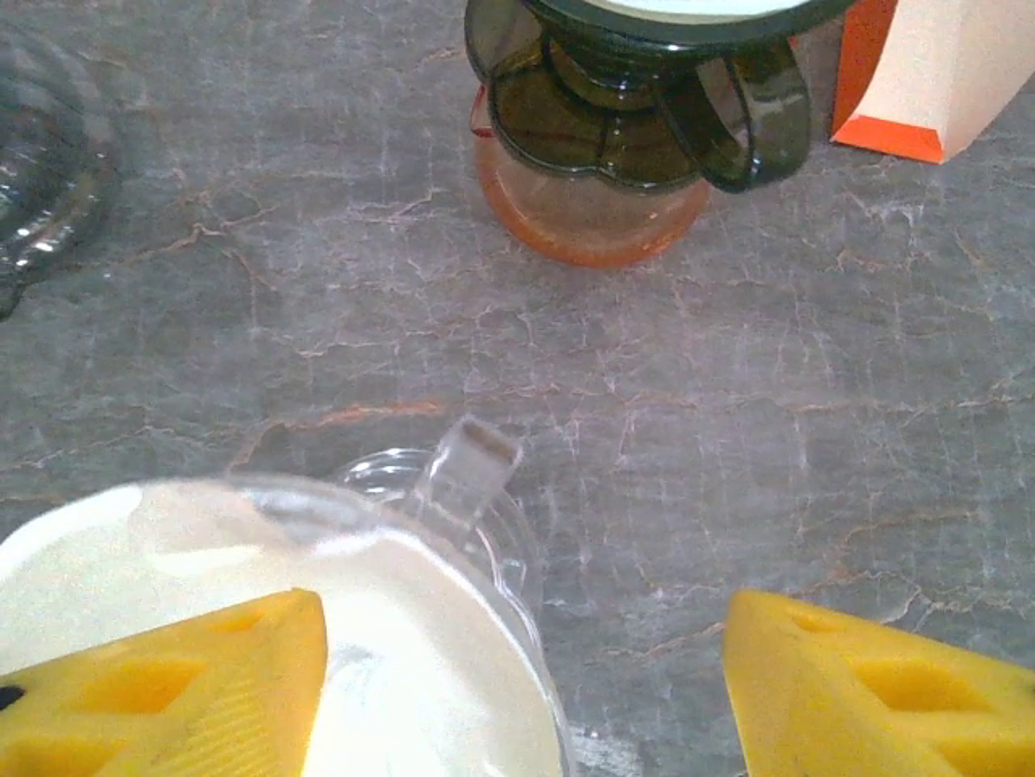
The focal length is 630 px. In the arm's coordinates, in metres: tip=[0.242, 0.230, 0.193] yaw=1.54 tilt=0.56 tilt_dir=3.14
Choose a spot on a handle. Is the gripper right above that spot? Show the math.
Handle: pixel (764, 149)
Where the gripper would land: (526, 621)
Offset right in the picture: about 0.048 m
Offset up in the picture: about 0.086 m
Picture right, in the arm's axes = (cos(yaw), sin(yaw)) = (cos(1.54), sin(1.54)) = (0.031, 1.000)
Picture up, in the arm's axes = (-sin(yaw), cos(yaw)) = (-1.000, 0.031)
Move = offset right * picture right + offset up * picture up = 0.048 * (0.031, 1.000) + 0.086 * (-1.000, 0.031) = (-0.085, 0.051) m
New position = tip + move = (0.242, 0.230) + (-0.085, 0.051) = (0.157, 0.281) m
Distance to move = sqrt((-0.085)^2 + 0.051^2) = 0.099 m
Lined up (within 0.02 m)? 0.099 >= 0.02, so no
